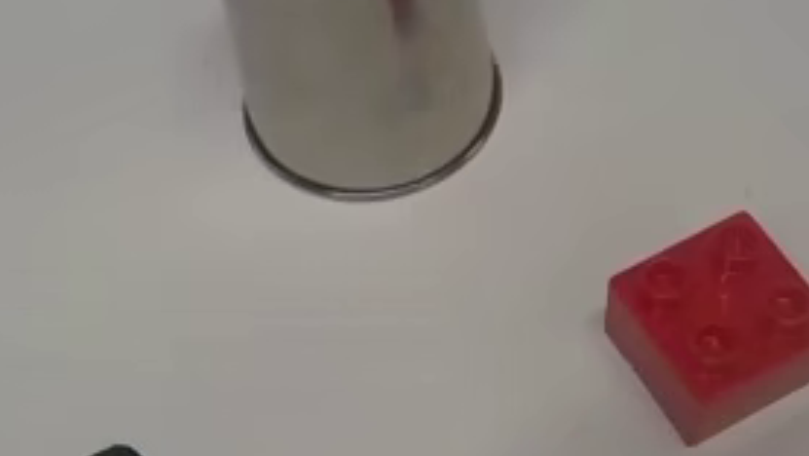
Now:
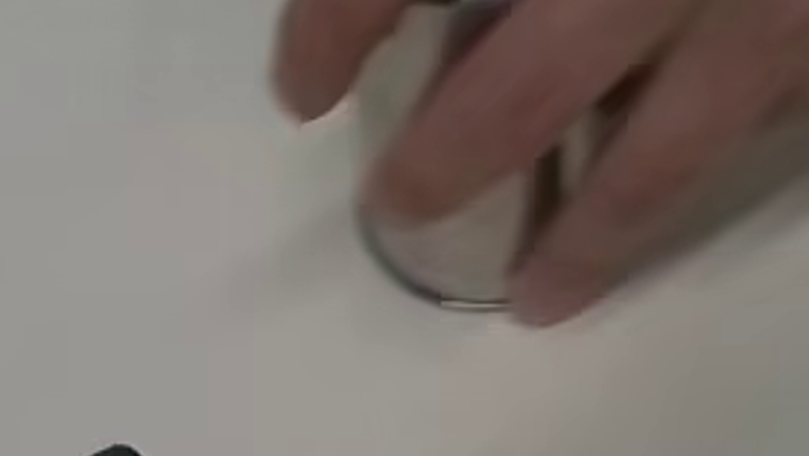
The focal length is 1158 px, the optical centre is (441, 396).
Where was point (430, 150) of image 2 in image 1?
moved
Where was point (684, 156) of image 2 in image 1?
moved
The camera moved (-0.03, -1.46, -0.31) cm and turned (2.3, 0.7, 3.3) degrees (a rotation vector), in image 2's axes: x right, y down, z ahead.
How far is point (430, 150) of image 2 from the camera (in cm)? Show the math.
Match in image 1: it moved, so can't triangulate
Depth by eye ≈ 19.9 cm
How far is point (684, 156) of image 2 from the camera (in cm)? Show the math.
Match in image 1: it moved, so can't triangulate
Depth by eye ≈ 20.1 cm
